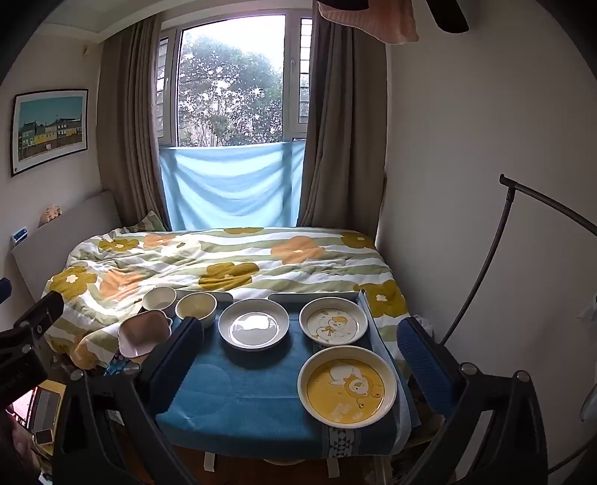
Question: how far away is the surface at (x=403, y=81) from the camera in this shot
a: 13.6 inches b: 22.4 inches c: 60.9 inches d: 37.0 inches
Answer: d

Question: Tell me the distance from the camera to the surface at (x=169, y=135).
a: 27.3 inches b: 55.1 inches c: 111.3 inches
Answer: b

Question: Guess how far the surface at (x=246, y=343) is from the lens.
a: 9.5 inches b: 19.6 inches
Answer: b

Question: Find the real distance, not the image one, between the surface at (x=169, y=135) and the surface at (x=380, y=310).
a: 45.9 inches b: 72.4 inches
Answer: b

Question: Is it the surface at (x=380, y=310) or the surface at (x=124, y=373) that's farther from the camera?
a: the surface at (x=124, y=373) b: the surface at (x=380, y=310)
Answer: b

